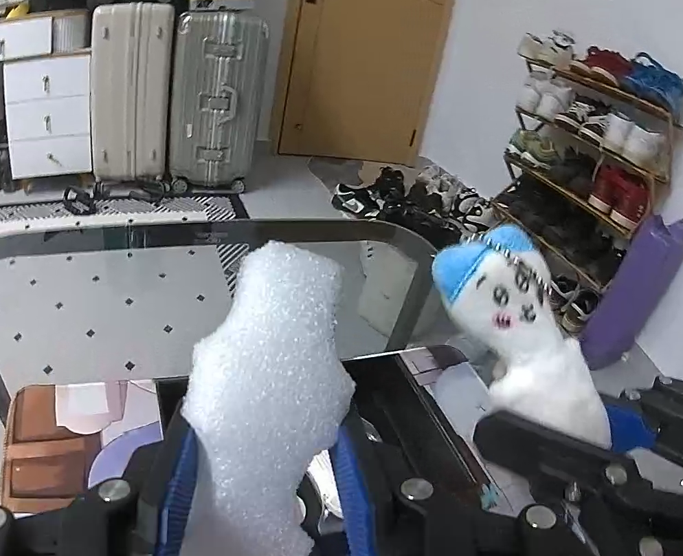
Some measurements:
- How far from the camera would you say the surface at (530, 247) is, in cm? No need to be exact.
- Somewhere near 13 centimetres.
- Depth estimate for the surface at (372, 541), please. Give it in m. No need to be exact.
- I'd say 0.07 metres.
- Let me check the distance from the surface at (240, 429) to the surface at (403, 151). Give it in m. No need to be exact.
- 2.55 metres or so.
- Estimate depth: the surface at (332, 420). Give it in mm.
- Estimated at 101 millimetres.
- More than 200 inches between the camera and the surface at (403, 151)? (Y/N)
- N
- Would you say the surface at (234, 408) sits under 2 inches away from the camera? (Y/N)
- N
